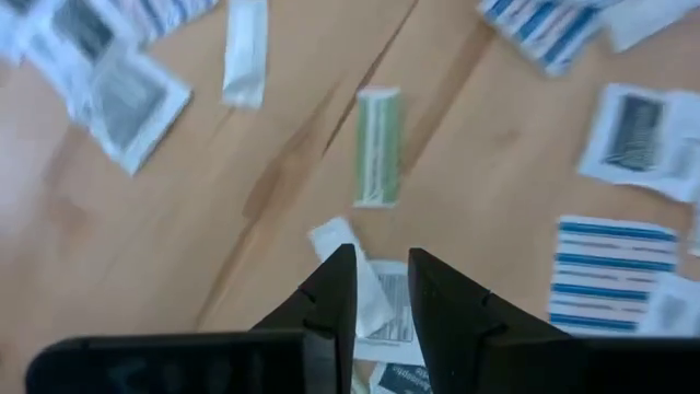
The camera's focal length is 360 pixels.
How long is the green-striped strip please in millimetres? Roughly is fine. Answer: 62
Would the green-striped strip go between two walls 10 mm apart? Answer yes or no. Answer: No
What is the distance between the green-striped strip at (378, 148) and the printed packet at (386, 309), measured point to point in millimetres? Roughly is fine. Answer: 85
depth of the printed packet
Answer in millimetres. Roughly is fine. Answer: 188
